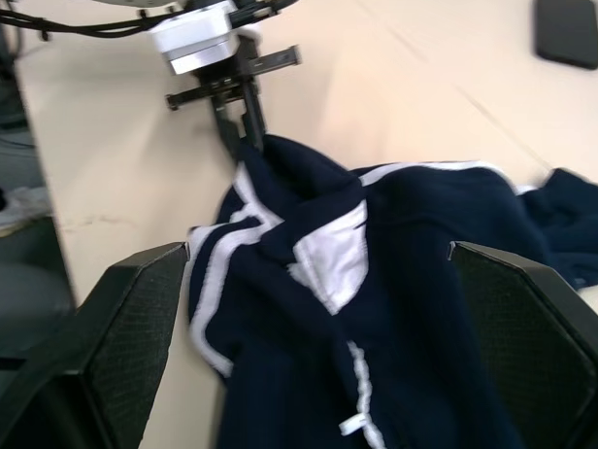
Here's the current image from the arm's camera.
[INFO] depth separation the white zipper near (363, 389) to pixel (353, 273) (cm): 5.0
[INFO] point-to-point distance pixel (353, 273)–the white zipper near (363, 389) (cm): 7.0
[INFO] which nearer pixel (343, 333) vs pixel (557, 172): pixel (343, 333)
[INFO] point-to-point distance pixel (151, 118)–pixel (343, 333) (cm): 26.5
